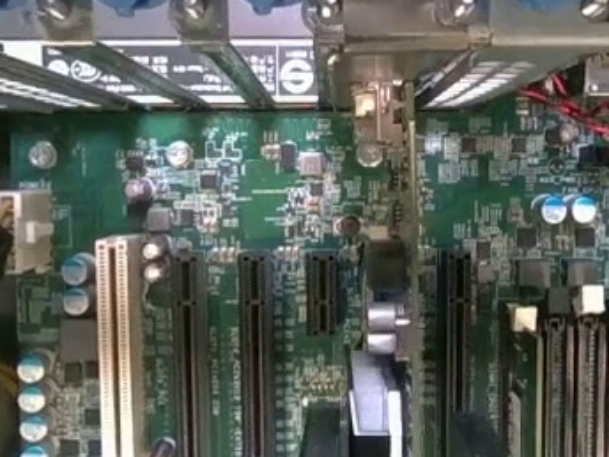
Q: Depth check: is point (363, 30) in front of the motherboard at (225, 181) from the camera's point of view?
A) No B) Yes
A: B)
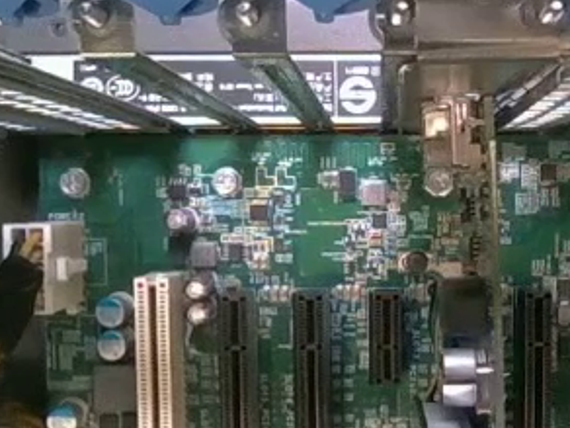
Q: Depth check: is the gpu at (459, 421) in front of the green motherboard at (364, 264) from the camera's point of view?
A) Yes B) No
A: A)
